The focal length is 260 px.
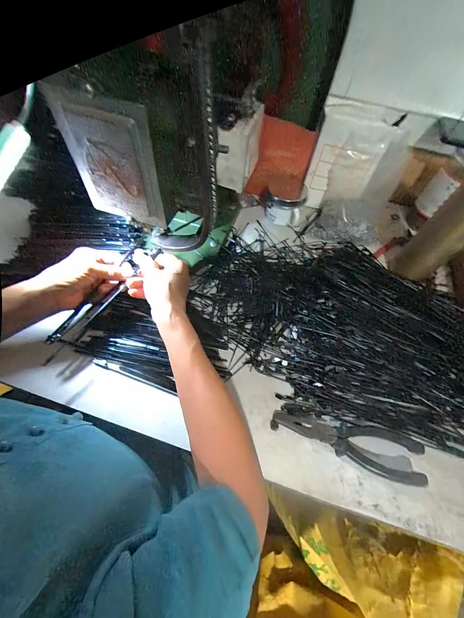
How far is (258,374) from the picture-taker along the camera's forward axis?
0.369m

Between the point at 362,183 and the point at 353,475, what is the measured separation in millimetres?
477

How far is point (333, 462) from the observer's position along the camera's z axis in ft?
1.055

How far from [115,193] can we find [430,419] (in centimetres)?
47.6

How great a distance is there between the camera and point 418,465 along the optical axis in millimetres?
323

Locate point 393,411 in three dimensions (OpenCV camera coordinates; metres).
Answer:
(0.217, 0.138, 0.351)

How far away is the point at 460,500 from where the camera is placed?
30.9 cm

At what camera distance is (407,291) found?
1.386 ft

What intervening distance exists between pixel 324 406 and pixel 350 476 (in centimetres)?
8.2

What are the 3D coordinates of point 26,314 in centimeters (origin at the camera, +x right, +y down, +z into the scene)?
(-25.2, 0.7, 32.0)

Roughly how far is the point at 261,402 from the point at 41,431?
9.55 inches

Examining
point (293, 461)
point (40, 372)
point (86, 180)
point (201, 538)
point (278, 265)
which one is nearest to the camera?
point (201, 538)

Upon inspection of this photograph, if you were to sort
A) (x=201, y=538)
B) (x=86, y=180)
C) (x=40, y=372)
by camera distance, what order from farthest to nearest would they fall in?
(x=40, y=372)
(x=86, y=180)
(x=201, y=538)

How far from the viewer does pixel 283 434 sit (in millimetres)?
328

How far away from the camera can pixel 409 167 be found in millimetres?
497

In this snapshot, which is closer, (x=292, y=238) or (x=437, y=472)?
(x=437, y=472)

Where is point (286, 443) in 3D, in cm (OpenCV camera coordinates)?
(6.7, 16.6, 32.3)

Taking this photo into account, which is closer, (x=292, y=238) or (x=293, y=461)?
(x=293, y=461)

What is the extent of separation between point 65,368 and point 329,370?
1.191 ft

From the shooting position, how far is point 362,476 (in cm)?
31.6

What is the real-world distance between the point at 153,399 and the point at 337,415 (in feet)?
0.795

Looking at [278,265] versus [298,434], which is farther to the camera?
[278,265]

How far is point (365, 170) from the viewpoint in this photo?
1.544ft
